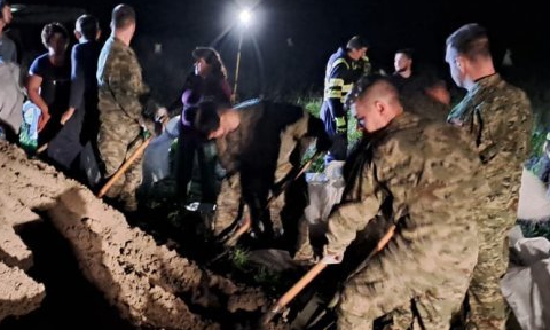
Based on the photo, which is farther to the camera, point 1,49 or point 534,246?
point 1,49

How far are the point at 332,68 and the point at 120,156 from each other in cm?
338

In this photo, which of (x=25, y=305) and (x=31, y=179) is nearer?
(x=25, y=305)

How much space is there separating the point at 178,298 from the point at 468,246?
1621 millimetres

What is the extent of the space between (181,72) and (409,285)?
1248 cm

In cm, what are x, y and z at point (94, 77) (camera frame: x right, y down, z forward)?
(-167, -81, 596)

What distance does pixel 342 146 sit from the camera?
25.2 feet

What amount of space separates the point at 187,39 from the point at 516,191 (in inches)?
678

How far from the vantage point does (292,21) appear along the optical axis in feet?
85.3

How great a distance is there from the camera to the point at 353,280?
3650 millimetres

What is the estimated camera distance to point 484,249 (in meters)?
4.23

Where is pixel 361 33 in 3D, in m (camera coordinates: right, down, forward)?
(2.93, -4.52, 23.71)

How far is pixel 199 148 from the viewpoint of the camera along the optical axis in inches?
264

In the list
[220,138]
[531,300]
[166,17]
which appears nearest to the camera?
[531,300]

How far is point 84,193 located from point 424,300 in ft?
6.53

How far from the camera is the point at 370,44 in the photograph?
2228cm

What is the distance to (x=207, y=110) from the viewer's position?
20.1 ft

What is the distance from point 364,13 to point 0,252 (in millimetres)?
25458

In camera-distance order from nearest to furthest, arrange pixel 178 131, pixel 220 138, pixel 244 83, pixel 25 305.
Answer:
pixel 25 305 < pixel 220 138 < pixel 178 131 < pixel 244 83

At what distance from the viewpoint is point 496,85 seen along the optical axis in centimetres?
443

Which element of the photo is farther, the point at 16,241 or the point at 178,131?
the point at 178,131

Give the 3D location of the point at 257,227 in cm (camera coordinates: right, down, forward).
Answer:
(-16, 56, 578)

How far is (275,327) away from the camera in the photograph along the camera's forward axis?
13.2ft
